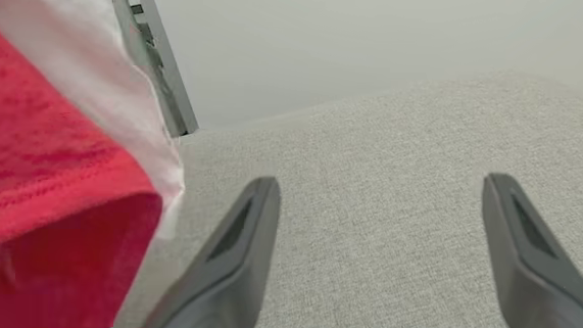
depth to point (334, 230):
299 mm.
point (281, 3) observed depth:
706 mm.
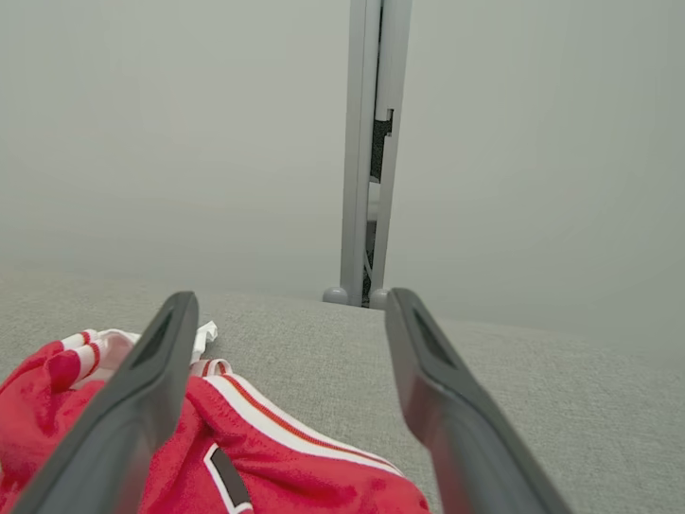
depth to the grey post located at (360, 104):
611 mm.
point (422, 485) observed depth:
237 mm.
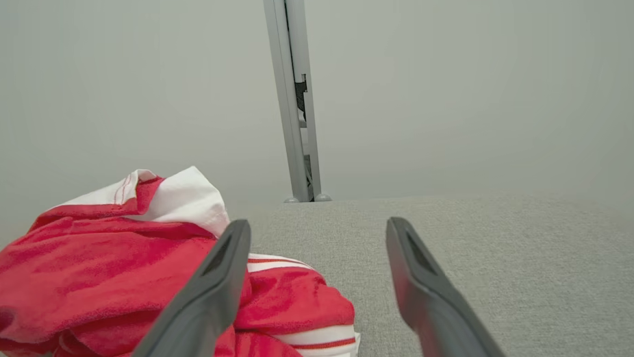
depth to point (262, 168):
743 mm.
point (490, 252) observed depth:
319 mm.
